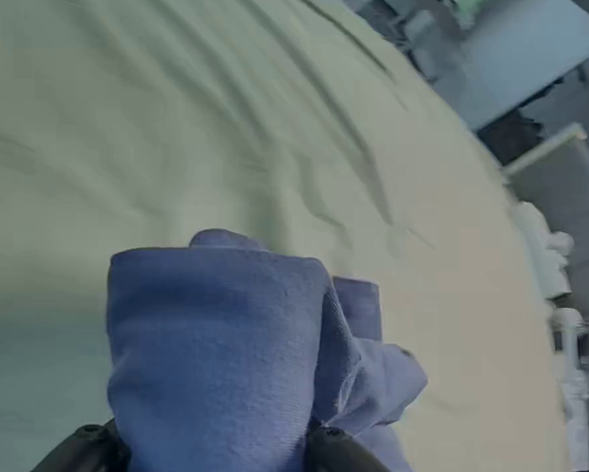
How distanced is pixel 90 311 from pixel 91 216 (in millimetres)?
48

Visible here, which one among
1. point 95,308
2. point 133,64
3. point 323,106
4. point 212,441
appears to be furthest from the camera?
point 323,106

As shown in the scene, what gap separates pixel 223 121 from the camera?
0.881 ft

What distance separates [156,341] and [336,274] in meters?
0.210

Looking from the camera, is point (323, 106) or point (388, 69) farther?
point (388, 69)

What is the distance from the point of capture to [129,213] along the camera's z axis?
180mm

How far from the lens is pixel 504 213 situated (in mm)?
1054

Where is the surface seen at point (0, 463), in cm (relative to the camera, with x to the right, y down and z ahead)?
(-10.4, 8.5, 9.1)

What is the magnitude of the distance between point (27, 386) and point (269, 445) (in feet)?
0.341

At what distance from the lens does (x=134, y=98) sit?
0.217 meters

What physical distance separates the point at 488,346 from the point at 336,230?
1.111 ft

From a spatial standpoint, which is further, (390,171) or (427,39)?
(427,39)

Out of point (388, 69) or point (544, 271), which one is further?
point (544, 271)

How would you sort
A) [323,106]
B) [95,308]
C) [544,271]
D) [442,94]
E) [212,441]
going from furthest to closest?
[442,94] > [544,271] > [323,106] > [95,308] > [212,441]

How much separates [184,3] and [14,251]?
0.993 ft

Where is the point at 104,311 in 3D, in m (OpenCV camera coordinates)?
(-0.083, 0.033, 0.149)

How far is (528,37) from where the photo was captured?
9.462 ft

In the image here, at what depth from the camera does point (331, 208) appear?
0.317 meters

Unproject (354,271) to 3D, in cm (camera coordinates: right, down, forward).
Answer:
(4.8, 2.8, 29.9)

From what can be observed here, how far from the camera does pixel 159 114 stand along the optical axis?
22.5 cm

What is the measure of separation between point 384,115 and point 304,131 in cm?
27.1

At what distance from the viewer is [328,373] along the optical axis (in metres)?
0.108

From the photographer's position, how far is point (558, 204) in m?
1.216
